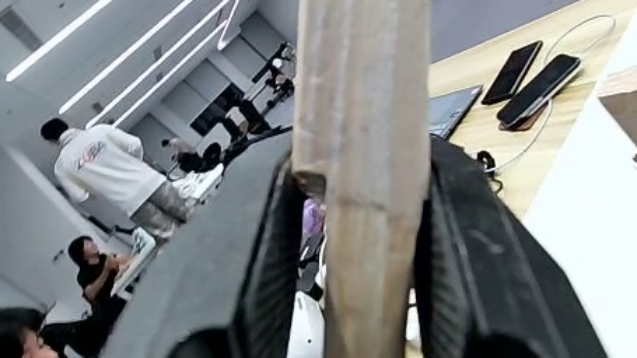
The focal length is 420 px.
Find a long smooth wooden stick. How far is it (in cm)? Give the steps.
Location: (361, 120)
Edges: (297, 94), (426, 95)
Size in the image = sqrt((426 - 297)^2 + (95 - 94)^2) = 129 px
Real size: about 2.2 cm
Depth = focal length * real size / size in the image = 420 * 2.2 / 129 = 7.2 cm
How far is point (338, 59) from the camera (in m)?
0.070
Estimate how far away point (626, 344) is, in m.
0.352
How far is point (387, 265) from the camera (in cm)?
6.9
